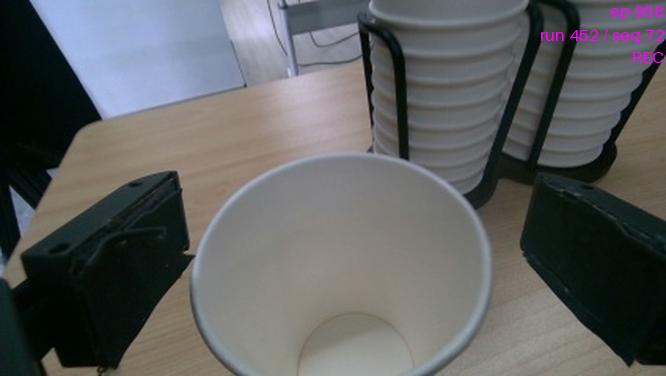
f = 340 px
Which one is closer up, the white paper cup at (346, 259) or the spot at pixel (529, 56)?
white paper cup at (346, 259)
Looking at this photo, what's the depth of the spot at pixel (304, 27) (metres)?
1.702
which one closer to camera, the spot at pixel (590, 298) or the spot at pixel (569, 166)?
spot at pixel (590, 298)
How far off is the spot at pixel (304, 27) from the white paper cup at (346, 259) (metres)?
1.781
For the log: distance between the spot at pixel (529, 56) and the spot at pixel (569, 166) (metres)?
0.107
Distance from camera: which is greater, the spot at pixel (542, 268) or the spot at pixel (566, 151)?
spot at pixel (566, 151)
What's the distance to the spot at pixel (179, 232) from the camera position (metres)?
0.082
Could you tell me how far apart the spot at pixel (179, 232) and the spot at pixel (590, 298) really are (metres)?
0.092
